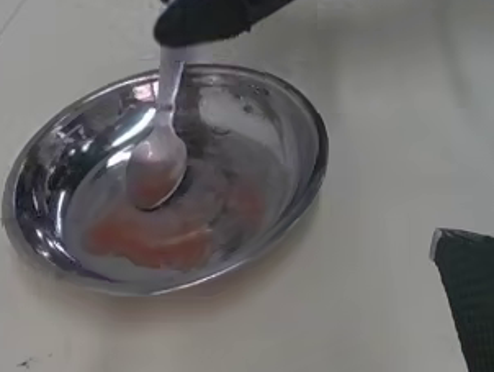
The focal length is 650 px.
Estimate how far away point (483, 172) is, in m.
0.261
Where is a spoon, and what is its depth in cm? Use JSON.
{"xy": [154, 171], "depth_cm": 30.2}
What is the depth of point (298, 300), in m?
0.238
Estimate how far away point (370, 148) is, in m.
0.287
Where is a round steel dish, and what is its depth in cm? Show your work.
Position in the image: (252, 133)
Opposite edges: (10, 238), (321, 121)
Span in the image = √((321 − 10)² + (238 − 121)²) = 332 px
True span ≈ 13.7 cm
Depth = focal length × true span / span in the image = 650 × 13.7 / 332 = 26.8 cm
